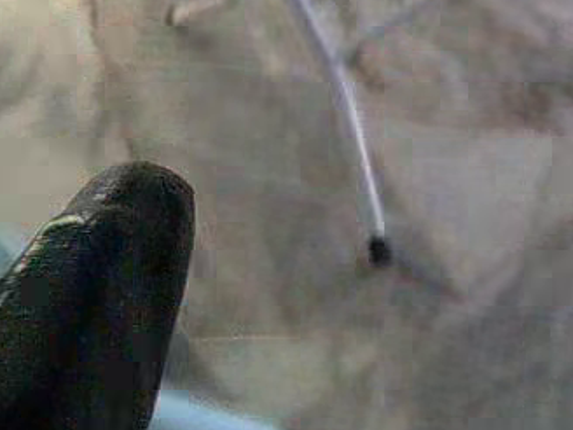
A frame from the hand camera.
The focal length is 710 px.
The distance from the camera to pixel column 292, row 112 is 969 millimetres.
Checking pixel column 385, row 360 against pixel column 248, row 243, the farther from the camera turns out to be pixel column 248, row 243.
Relative to the camera, pixel column 58, row 95 sits at a depth of 1141 millimetres.
Between pixel column 437, row 427 and pixel column 432, row 16, the object deeper in the scene is pixel column 432, row 16.
From the viewpoint of this photo, pixel column 224, row 287 is 872 millimetres away.
